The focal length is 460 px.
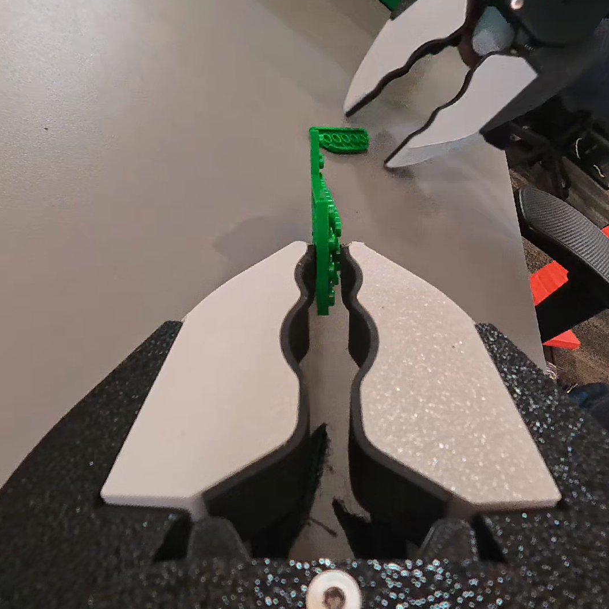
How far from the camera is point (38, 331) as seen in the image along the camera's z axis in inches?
5.44

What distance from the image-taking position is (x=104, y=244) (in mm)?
161

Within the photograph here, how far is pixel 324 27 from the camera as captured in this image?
0.331 m

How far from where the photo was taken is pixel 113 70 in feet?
0.657

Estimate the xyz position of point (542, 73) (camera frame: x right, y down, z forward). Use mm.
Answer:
(129, -127, 238)

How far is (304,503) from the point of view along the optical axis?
0.157 metres

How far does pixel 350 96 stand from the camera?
268 millimetres

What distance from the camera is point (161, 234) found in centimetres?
17.5

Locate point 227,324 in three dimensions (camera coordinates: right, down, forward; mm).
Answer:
(-15, 3, 95)

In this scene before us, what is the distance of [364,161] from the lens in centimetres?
27.5

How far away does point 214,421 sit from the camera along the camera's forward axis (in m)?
0.076

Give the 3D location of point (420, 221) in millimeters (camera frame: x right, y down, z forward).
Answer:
(72, -52, 277)
